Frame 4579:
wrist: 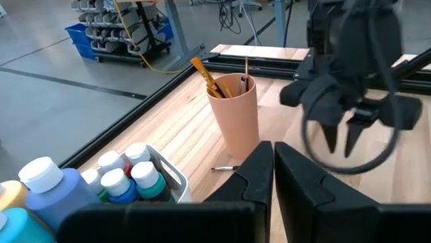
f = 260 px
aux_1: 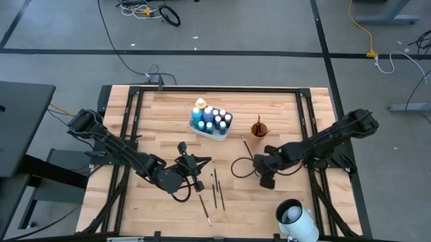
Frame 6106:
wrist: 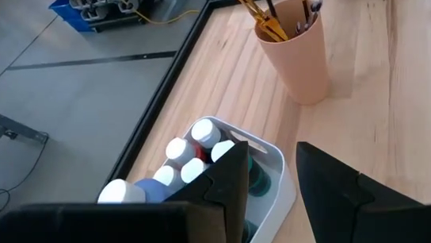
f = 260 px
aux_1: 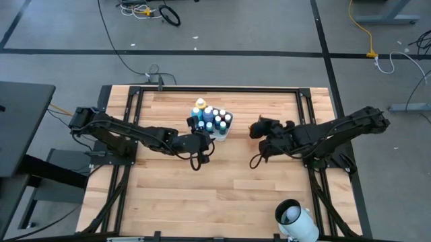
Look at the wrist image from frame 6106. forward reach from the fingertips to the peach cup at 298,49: 19.1 cm
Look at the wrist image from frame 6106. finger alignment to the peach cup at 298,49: right 4.2 cm and up 2.3 cm
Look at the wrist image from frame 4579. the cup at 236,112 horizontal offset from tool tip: left 3.1 cm
